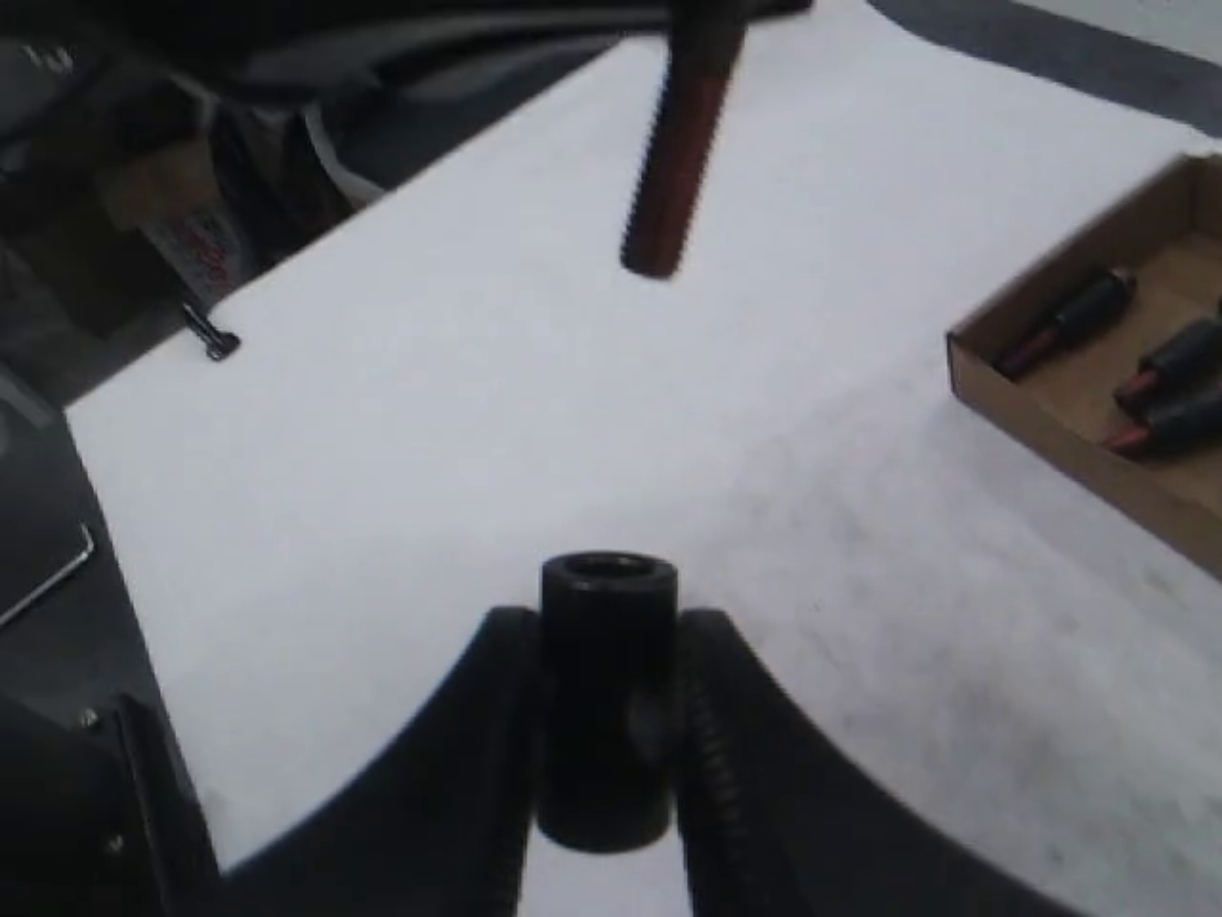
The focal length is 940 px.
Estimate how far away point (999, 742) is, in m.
0.337
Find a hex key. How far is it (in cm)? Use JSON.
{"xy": [75, 562], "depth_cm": 55.9}
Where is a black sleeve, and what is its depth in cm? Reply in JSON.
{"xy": [608, 705], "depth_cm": 10.7}
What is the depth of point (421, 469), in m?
0.515
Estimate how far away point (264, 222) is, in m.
1.826
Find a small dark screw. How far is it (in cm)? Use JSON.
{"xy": [207, 337], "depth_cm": 65.2}
